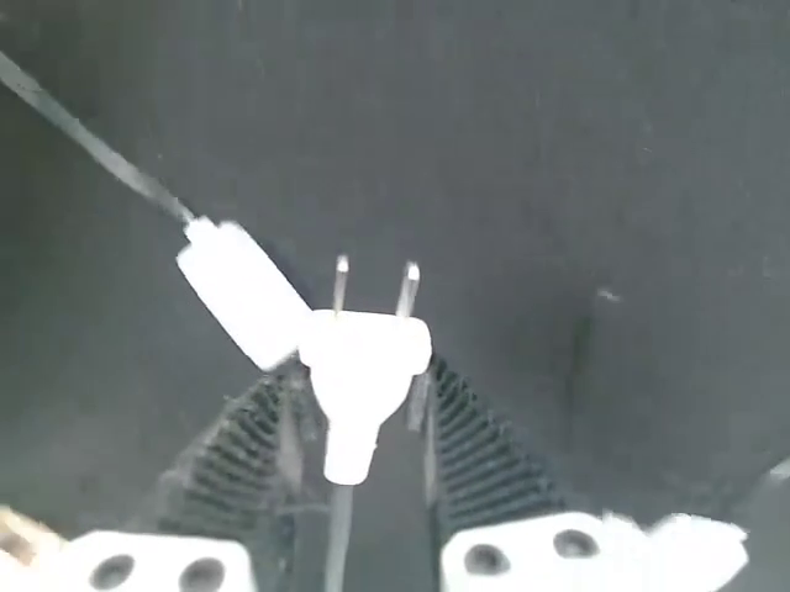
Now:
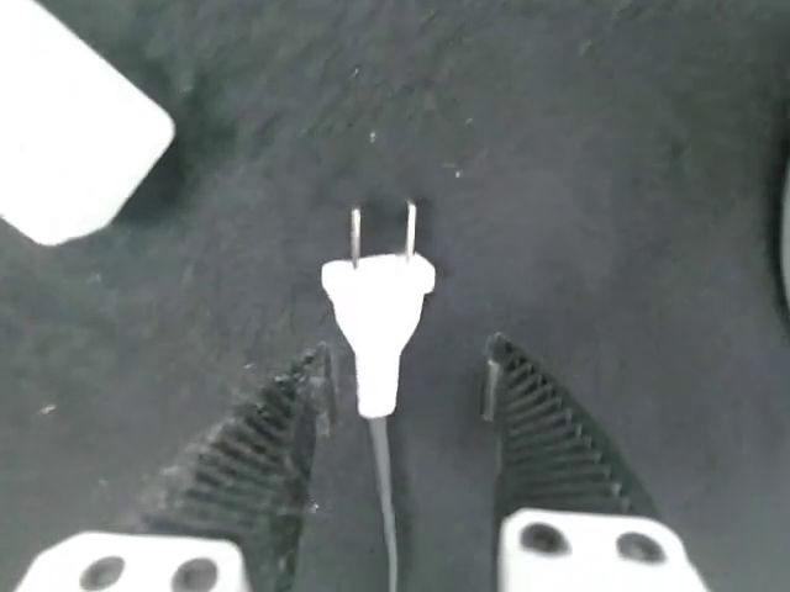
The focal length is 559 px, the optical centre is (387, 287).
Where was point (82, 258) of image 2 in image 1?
[241, 370]
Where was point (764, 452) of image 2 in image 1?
hidden
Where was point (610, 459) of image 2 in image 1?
on the gripper
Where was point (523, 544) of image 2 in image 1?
on the gripper
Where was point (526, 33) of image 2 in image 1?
[464, 296]
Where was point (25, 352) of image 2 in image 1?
[197, 413]
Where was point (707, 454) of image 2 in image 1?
hidden
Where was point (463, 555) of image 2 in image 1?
[398, 566]
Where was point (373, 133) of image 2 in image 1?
hidden
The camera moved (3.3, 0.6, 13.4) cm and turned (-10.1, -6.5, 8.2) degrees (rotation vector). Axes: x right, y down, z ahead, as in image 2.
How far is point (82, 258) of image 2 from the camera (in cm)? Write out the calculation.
Match in image 1: (241, 370)
Lens distortion: small
With the camera's turn undone = (241, 370) rotated by (10.1, 6.5, -8.2) degrees = (314, 285)
Disparity in x = 314 - 82 = 232 px
Pixels from centre = 314 - 387 = -73 px
Depth = (focal length · move right - pixels from centre · move ahead) / disparity = (559 · 3.3 - (-73) · 13.4) / 232 = (1844.7 - (-978.2)) / 232 = 2822.9 / 232 = 12.2 cm
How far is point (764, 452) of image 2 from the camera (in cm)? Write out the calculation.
Match in image 1: hidden, so can't triangulate
Depth by eye ≈ 17.4 cm
